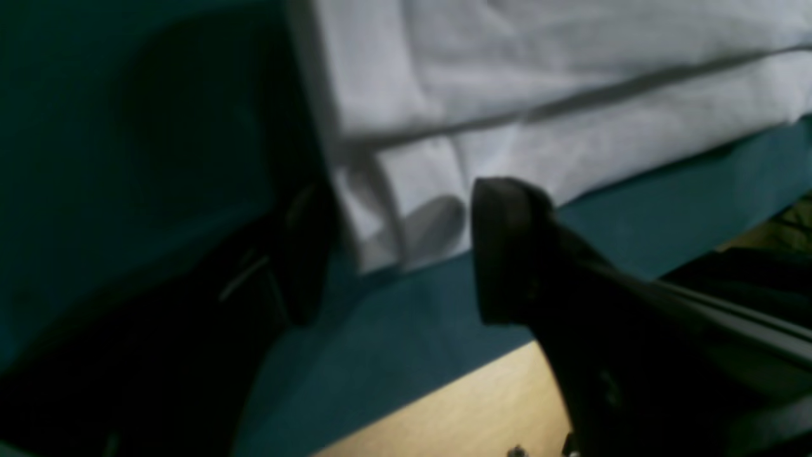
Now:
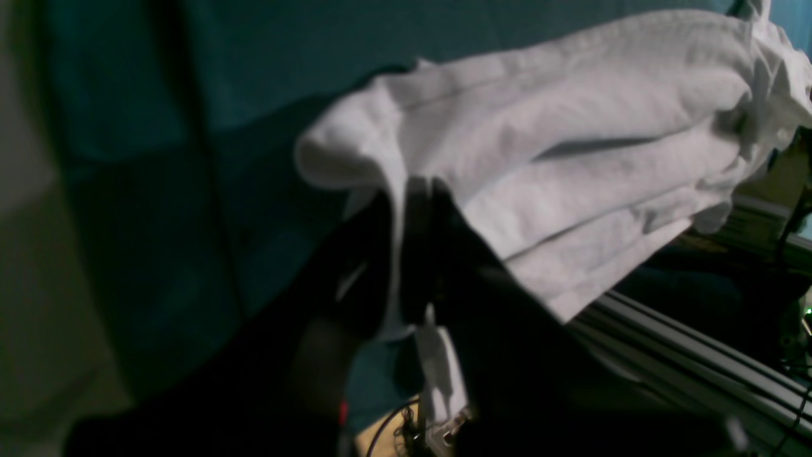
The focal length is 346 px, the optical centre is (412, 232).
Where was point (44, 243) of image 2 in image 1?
out of view
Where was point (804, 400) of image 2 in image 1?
out of view
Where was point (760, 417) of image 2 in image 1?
out of view
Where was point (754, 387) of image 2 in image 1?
out of view
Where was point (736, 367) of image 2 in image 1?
out of view
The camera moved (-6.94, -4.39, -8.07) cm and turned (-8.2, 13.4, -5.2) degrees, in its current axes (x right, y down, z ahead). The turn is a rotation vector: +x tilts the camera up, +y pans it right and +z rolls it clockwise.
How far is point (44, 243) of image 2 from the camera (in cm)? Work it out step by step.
Same point in image 1: out of view, so can't triangulate
Depth ≈ 8.8 cm
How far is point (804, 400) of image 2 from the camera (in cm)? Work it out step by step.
Same point in image 1: out of view, so can't triangulate
Depth ≈ 29.7 cm
